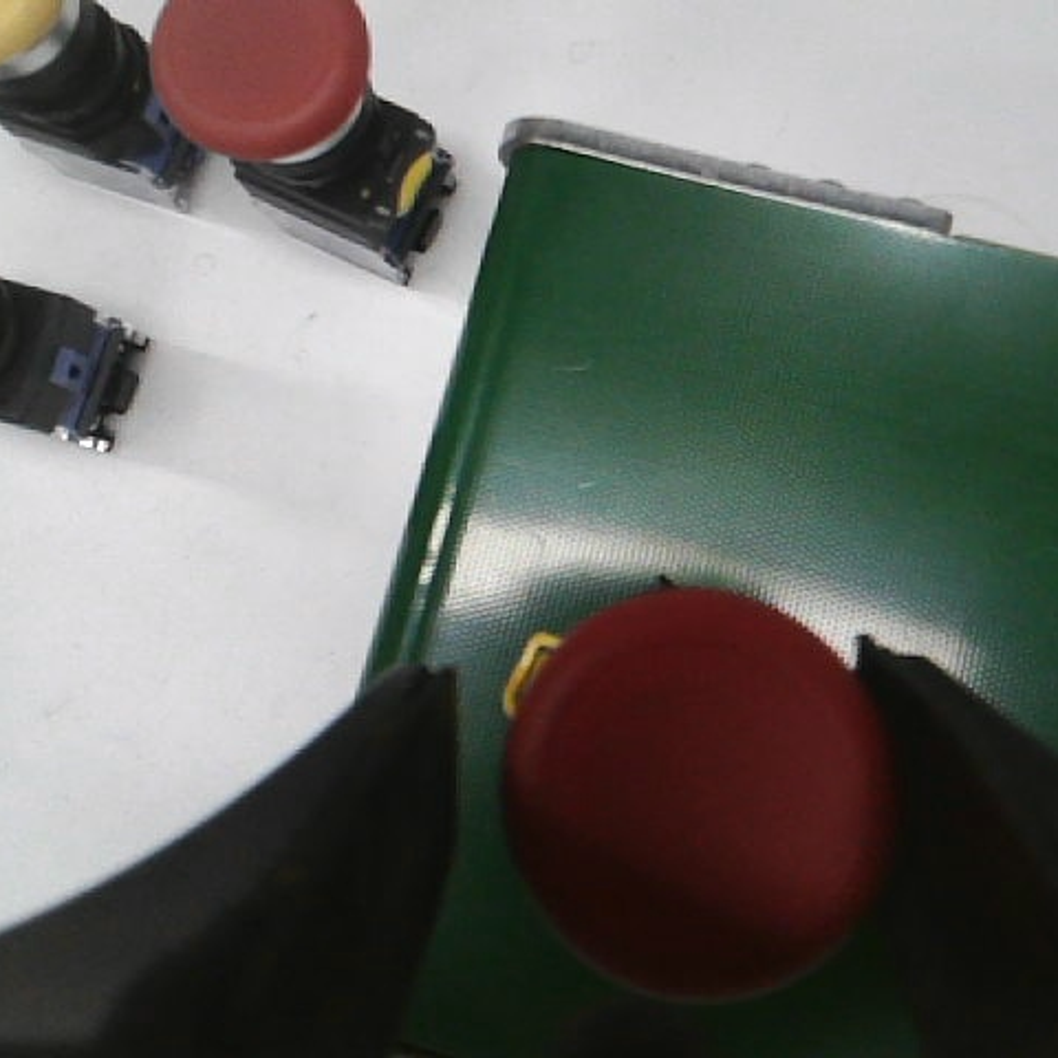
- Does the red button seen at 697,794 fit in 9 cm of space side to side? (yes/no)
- Yes
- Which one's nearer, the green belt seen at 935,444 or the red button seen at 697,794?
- I'd say the red button.
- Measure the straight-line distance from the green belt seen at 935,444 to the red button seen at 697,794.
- I get 0.098 m.
